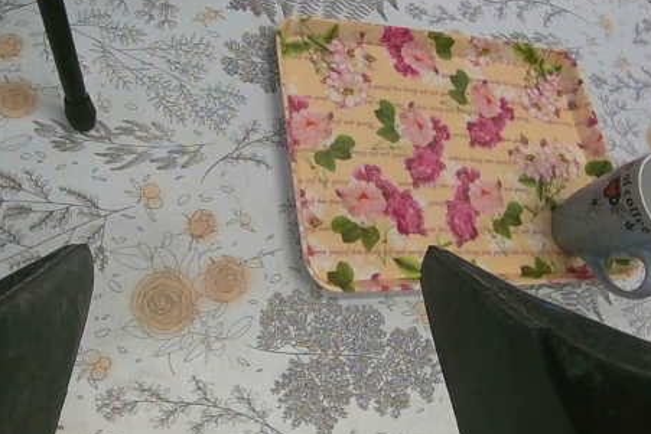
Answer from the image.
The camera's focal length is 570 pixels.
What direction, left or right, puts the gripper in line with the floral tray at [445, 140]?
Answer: right
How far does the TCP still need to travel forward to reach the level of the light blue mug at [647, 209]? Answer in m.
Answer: 0.145
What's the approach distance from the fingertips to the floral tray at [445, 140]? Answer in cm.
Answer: 23.7
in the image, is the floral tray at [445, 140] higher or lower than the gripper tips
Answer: Higher.
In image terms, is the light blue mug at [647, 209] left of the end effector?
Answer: No.
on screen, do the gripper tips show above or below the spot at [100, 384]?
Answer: Above.
